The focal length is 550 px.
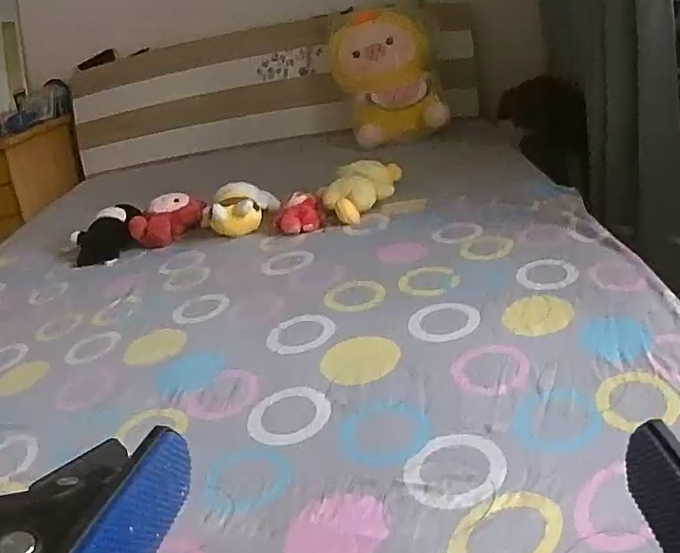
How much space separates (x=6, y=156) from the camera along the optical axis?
6.155ft

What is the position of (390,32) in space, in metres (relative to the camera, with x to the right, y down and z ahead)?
(0.159, -0.859, 1.798)

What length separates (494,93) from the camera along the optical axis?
6.930 feet

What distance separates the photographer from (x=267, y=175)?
1.755m

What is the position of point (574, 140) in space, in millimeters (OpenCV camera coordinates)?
(781, -463, 1694)

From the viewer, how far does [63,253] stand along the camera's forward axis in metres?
1.441

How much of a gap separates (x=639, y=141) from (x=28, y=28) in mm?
2612

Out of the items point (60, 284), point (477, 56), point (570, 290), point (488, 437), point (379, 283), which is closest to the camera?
point (488, 437)

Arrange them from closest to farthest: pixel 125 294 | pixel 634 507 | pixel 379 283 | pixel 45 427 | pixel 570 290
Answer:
pixel 634 507 → pixel 45 427 → pixel 570 290 → pixel 379 283 → pixel 125 294

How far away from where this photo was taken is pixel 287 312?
0.908 meters

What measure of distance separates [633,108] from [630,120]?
0.034 meters

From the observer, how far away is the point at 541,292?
820 mm

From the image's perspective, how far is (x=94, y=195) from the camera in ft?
6.578

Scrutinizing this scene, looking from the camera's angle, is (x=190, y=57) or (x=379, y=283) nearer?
(x=379, y=283)

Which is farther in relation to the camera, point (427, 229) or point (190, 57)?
point (190, 57)

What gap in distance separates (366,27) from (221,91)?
689mm

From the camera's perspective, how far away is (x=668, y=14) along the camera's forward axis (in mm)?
974

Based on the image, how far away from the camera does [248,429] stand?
65.3cm

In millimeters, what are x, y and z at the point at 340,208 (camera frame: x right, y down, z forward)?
(-1, -153, 1232)

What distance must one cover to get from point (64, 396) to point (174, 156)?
5.522 feet

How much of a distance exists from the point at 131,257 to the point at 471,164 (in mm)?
970

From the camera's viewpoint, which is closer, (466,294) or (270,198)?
(466,294)

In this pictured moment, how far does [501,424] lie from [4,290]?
1.279m
